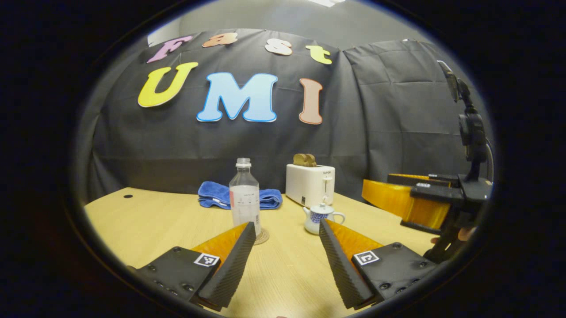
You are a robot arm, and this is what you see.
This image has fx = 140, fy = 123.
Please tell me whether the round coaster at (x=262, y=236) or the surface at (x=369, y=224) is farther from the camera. the surface at (x=369, y=224)
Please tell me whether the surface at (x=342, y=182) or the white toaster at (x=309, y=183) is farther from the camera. the surface at (x=342, y=182)
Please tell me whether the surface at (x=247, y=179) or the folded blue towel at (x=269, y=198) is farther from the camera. the folded blue towel at (x=269, y=198)
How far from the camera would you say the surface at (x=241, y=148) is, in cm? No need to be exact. 61cm
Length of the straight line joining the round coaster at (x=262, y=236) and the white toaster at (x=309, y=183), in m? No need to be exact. 0.27m
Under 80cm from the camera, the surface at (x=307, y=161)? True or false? true
